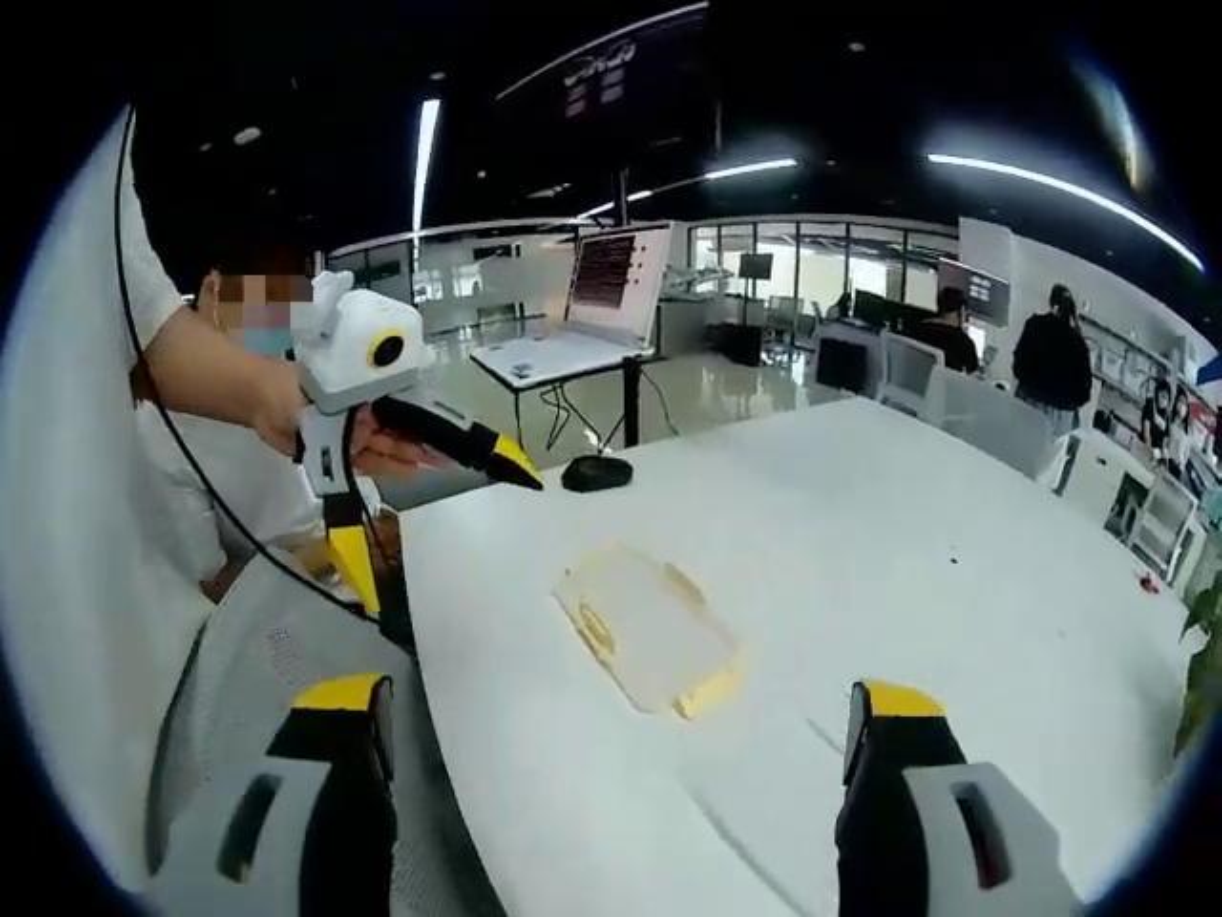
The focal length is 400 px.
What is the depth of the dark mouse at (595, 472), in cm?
56.9
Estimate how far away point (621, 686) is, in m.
0.29
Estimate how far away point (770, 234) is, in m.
4.74
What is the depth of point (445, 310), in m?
4.67
